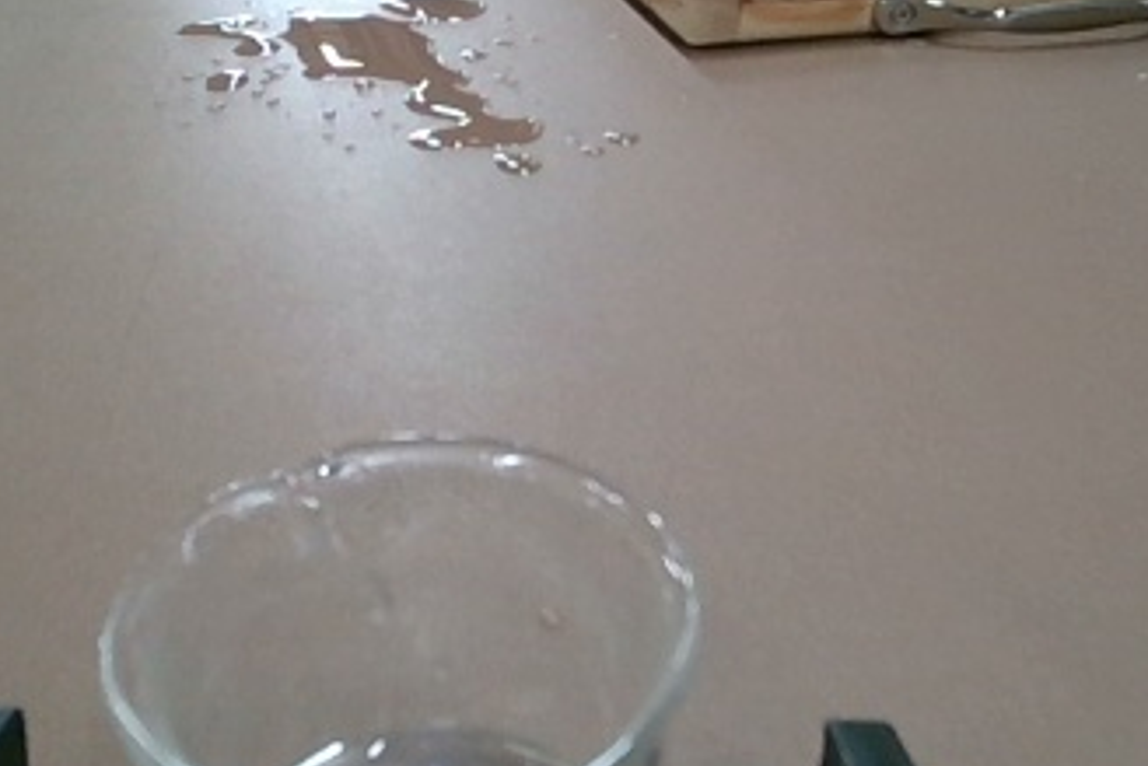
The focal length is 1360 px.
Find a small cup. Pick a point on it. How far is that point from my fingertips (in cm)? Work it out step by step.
Where the fingertips would meet: pixel (437, 744), depth ≈ 16.4 cm
Small cup: pixel (397, 673), depth ≈ 18.4 cm
Forward = object depth - fingertip depth = 18.4 - 16.4 = 2.0 cm
Right of the fingertips ≈ -0.7 cm
Down from the fingertips ≈ -0.2 cm
Straight-line distance = sqrt(forward^2 + right^2 + down^2) = sqrt(2.0^2 + (-0.7)^2 + (-0.2)^2) = 2.1 cm
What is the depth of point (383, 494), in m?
0.218
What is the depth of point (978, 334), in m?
0.264
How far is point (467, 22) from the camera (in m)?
0.440
